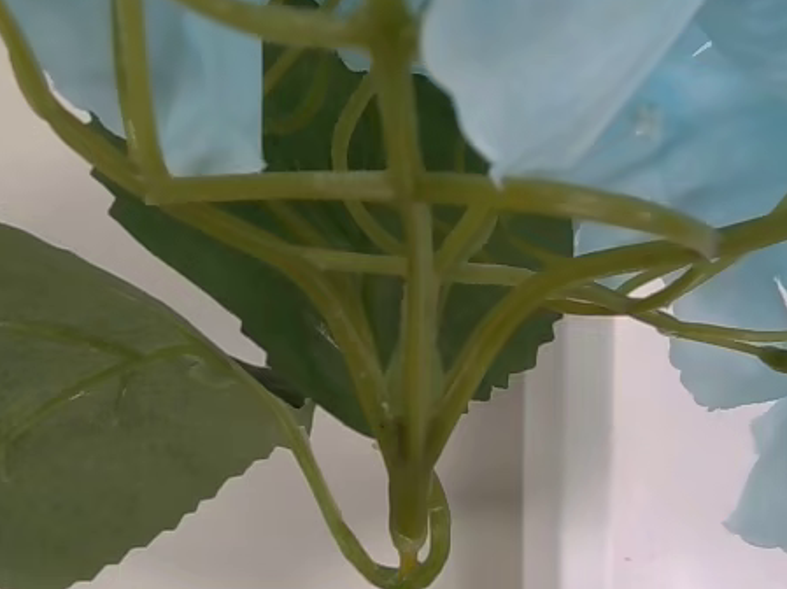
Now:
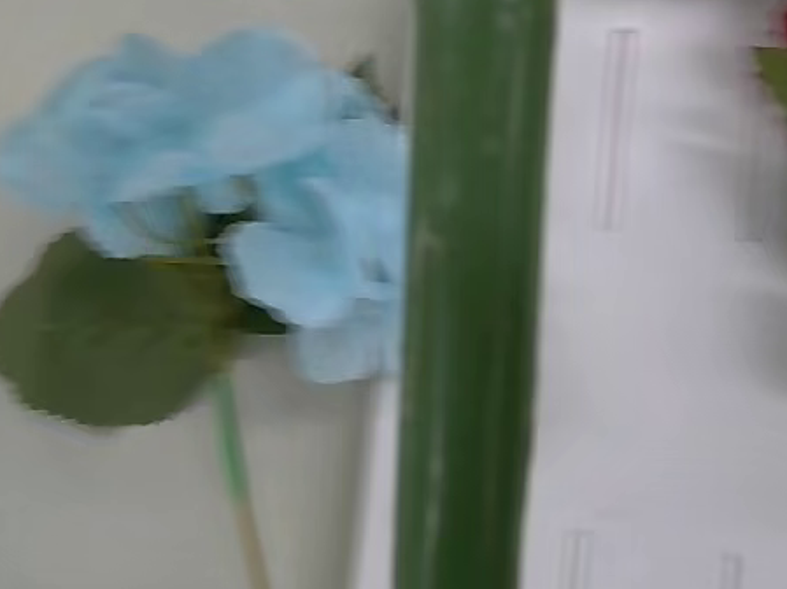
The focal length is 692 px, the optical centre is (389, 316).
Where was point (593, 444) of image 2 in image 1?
out of view
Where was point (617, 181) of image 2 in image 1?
out of view
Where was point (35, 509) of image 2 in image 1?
out of view
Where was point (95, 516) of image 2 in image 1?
out of view
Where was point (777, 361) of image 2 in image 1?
out of view
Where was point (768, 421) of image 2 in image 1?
out of view
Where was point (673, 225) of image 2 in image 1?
out of view
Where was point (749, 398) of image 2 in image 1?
out of view
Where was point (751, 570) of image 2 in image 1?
out of view
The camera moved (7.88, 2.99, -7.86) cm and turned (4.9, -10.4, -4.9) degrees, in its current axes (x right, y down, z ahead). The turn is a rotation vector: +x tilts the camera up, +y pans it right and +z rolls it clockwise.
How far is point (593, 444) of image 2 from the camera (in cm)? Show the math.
Match in image 1: out of view, so can't triangulate
Depth by eye ≈ 23.2 cm
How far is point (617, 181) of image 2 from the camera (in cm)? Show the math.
Match in image 1: out of view, so can't triangulate
Depth by eye ≈ 24.1 cm
